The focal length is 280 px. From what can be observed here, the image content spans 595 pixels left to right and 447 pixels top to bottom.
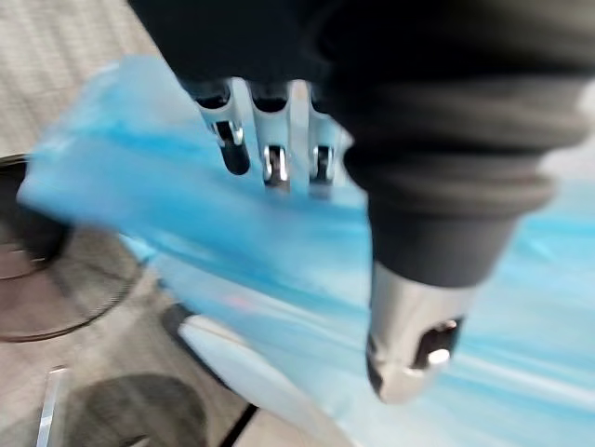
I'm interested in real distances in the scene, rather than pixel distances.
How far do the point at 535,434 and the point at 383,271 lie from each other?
19.6cm

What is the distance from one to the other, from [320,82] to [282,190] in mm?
114

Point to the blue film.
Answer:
[187,233]

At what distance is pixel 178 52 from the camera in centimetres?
6.9

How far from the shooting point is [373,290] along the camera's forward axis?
2.82 inches

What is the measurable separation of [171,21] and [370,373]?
9.9 centimetres

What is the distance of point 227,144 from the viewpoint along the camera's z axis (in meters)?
0.142

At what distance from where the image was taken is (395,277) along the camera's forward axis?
0.063m

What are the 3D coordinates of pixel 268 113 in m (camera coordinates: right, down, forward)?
(-0.017, -0.053, 0.127)

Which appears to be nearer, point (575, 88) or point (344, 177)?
point (575, 88)

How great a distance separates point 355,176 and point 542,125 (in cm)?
3.1

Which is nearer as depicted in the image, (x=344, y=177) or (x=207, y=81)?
(x=207, y=81)

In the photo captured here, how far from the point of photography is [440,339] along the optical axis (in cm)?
6.8

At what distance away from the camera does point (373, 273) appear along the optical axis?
70 millimetres

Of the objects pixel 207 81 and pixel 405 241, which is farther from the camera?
pixel 207 81

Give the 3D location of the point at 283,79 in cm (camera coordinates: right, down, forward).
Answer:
(-0.6, -3.6, 6.8)

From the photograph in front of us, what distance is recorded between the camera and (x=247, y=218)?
170 mm

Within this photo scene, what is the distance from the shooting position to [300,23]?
0.051 metres
